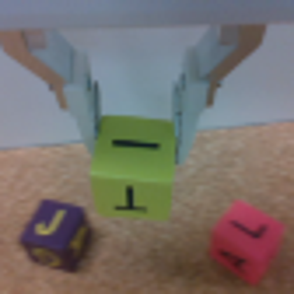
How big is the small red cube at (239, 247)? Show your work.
True size ~ 4.0 cm
Opposite edges: (228, 265), (261, 216)
Size in the image = sqrt((261 - 228)**2 + (265 - 216)**2) = 59 px
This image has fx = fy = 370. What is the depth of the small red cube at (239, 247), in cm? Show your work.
Depth = focal length * true size / size in the image = 370 * 4.0 / 59 = 25.1 cm
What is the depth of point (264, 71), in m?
0.323
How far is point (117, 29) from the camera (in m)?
0.285
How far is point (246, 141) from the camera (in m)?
0.348
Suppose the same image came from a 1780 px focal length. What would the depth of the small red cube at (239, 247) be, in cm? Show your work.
Depth = focal length * true size / size in the image = 1780 * 4.0 / 59 = 120.7 cm
